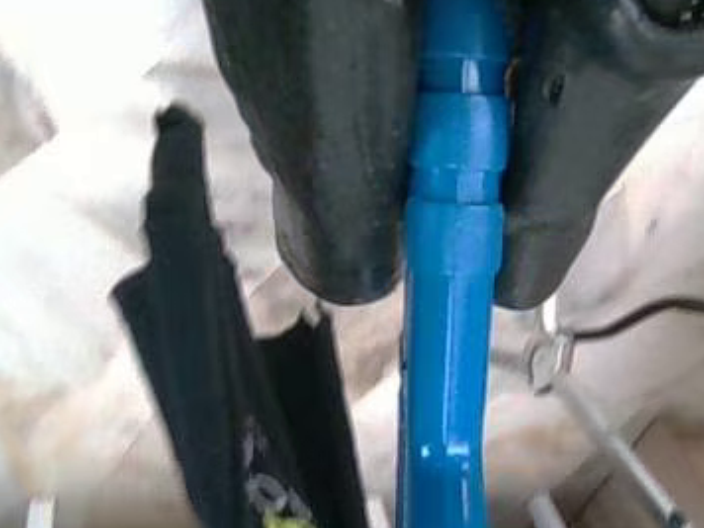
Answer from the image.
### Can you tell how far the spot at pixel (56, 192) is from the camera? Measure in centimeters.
99.5 cm

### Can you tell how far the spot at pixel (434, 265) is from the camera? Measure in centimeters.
7.3 cm

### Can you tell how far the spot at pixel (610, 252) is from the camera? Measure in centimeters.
126.7 cm

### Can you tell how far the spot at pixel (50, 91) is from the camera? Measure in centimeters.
91.6 cm

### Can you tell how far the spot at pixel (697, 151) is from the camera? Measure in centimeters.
117.1 cm

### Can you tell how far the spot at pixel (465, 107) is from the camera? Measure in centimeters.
6.8 cm

